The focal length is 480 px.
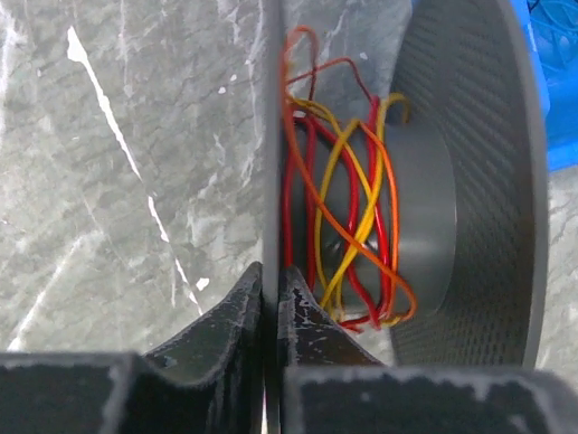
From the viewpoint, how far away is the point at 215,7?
302 millimetres

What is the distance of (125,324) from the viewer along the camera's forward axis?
0.303 meters

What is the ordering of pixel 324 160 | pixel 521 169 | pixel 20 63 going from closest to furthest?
pixel 521 169 → pixel 324 160 → pixel 20 63

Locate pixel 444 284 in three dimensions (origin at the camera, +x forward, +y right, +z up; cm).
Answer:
(16.9, 5.5, -2.4)

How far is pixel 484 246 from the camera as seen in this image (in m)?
0.144

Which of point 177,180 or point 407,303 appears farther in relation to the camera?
point 177,180

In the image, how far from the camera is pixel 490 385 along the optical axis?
0.033 meters

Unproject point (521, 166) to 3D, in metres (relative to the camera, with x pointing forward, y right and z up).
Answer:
(0.124, 0.061, 0.013)

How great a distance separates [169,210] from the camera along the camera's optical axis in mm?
303

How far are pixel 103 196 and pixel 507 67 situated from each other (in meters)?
0.244

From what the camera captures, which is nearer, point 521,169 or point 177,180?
point 521,169

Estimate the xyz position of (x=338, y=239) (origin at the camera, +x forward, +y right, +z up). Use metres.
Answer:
(0.166, 0.017, -0.008)

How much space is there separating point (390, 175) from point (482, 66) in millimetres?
45

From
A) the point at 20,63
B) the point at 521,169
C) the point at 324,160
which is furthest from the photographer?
the point at 20,63

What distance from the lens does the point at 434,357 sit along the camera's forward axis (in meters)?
0.179

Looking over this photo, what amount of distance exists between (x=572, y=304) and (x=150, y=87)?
0.316m

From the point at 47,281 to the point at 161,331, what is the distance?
7.6 centimetres

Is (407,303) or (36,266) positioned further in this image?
(36,266)

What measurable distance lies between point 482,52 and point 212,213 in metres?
0.197

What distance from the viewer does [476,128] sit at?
5.95 inches

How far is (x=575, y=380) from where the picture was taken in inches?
12.94

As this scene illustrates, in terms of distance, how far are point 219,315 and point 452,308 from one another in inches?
3.79

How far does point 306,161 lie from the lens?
169 mm
